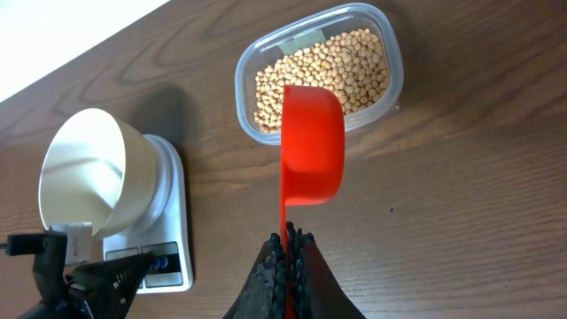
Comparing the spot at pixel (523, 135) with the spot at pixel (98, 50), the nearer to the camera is the spot at pixel (523, 135).
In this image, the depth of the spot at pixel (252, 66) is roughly 0.311 m.
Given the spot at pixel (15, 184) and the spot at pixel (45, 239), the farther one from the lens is the spot at pixel (15, 184).
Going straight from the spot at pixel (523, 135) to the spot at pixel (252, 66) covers 0.264 m.
